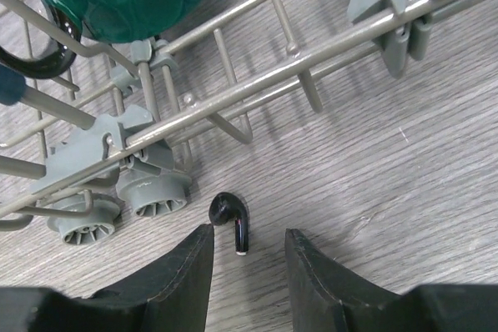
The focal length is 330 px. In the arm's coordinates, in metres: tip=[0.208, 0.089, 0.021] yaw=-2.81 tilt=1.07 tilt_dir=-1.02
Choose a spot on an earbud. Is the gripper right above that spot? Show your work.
Earbud: at (228, 208)
Going straight down, the gripper lands at: (258, 240)
Gap right in the image ≈ -0.012 m
Gap up in the image ≈ 0.015 m
Image right, in the arm's axes = (cos(yaw), sin(yaw)) = (cos(-2.81), sin(-2.81)) = (-0.946, -0.326)
Image up, in the arm's axes = (-sin(yaw), cos(yaw)) = (0.326, -0.946)
Move = gap right × image right + gap up × image up = -0.012 × (-0.946, -0.326) + 0.015 × (0.326, -0.946) = (0.016, -0.010) m
Goal = tip + move = (0.208, 0.089) + (0.016, -0.010) = (0.224, 0.079) m
Distance to move = √(0.016² + (-0.010)²) = 0.019 m
Lined up (within 0.02 m)? 0.019 < 0.02, so yes
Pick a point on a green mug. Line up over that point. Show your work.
Green mug: at (108, 21)
Going straight down, the gripper lands at: (258, 240)
Gap right in the image ≈ -0.044 m
Gap up in the image ≈ 0.089 m
Image right, in the arm's axes = (cos(yaw), sin(yaw)) = (cos(-2.81), sin(-2.81)) = (-0.946, -0.326)
Image up, in the arm's axes = (-sin(yaw), cos(yaw)) = (0.326, -0.946)
Move = gap right × image right + gap up × image up = -0.044 × (-0.946, -0.326) + 0.089 × (0.326, -0.946) = (0.071, -0.070) m
Goal = tip + move = (0.208, 0.089) + (0.071, -0.070) = (0.279, 0.019) m
Distance to move = √(0.071² + (-0.070)²) = 0.100 m
Lined up to begin with (within 0.02 m)? 0.100 ≥ 0.02, so no
